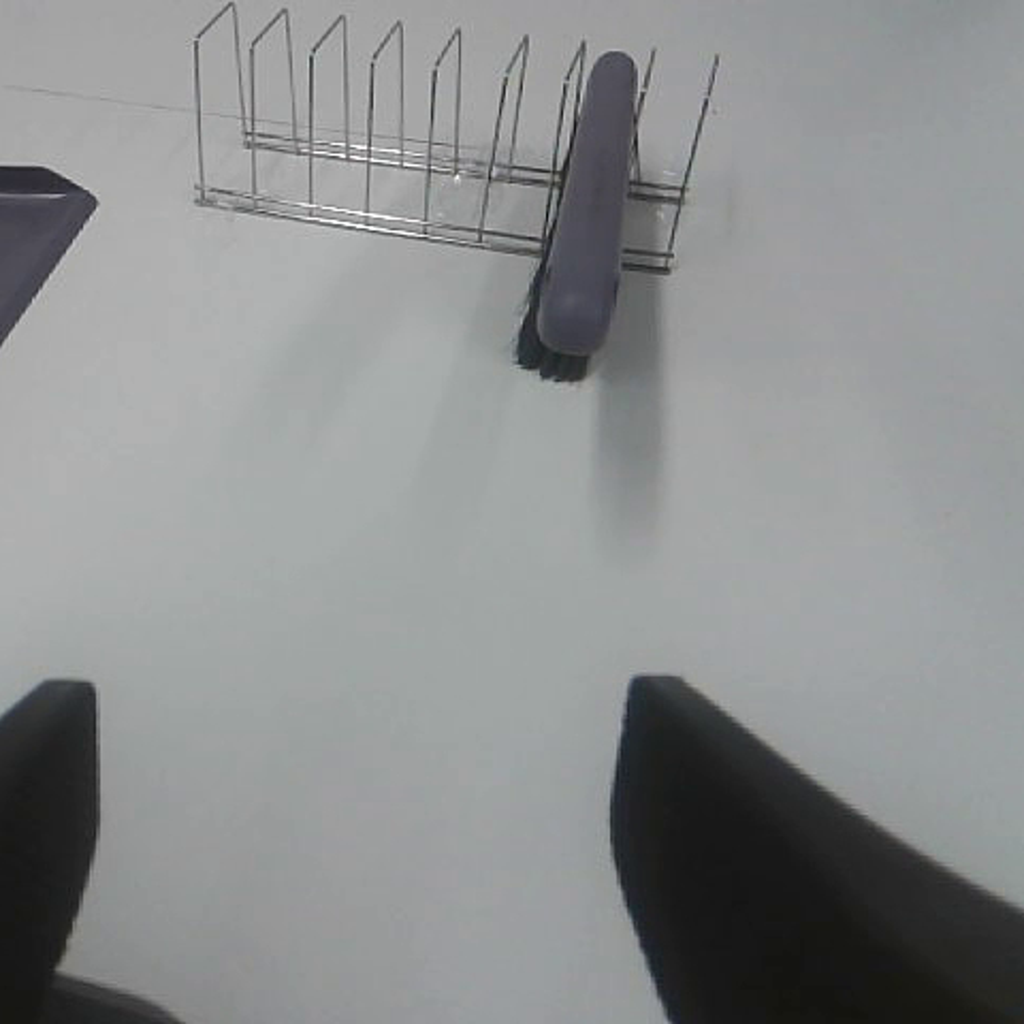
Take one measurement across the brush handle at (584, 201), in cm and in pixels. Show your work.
True size ≈ 2.8 cm
Edge pixels: (561, 198), (622, 208)
Apparent size = √((622 − 561)² + (208 − 198)²) = 62 px
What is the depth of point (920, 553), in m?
0.48
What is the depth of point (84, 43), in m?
0.84
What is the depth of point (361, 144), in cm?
73.7
